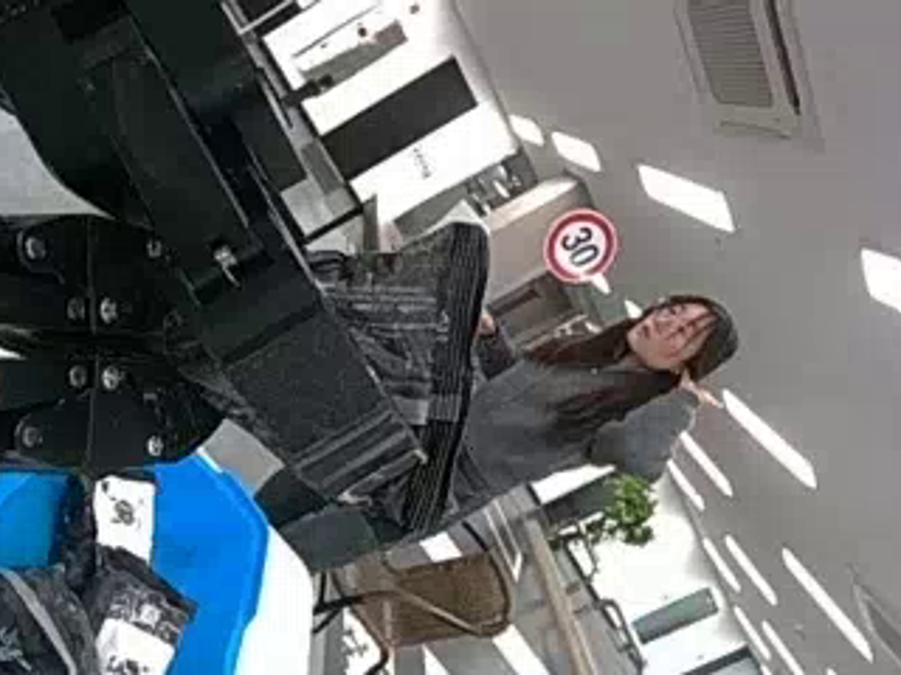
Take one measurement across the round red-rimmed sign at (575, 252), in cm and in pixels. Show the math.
True span ≈ 47.6 cm
Edge pixels: (555, 273), (609, 219)
Apparent span = √((609 - 555)² + (273 - 219)²) = 76 px
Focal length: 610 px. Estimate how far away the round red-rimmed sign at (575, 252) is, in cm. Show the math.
Depth = focal length × true span / apparent span = 610 × 47.6 / 76 = 382.1 cm
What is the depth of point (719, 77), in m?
3.01
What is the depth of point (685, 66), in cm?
327.2
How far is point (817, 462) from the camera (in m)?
4.04
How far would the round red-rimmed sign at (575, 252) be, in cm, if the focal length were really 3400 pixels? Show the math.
Depth = focal length × true span / apparent span = 3400 × 47.6 / 76 = 2129.5 cm
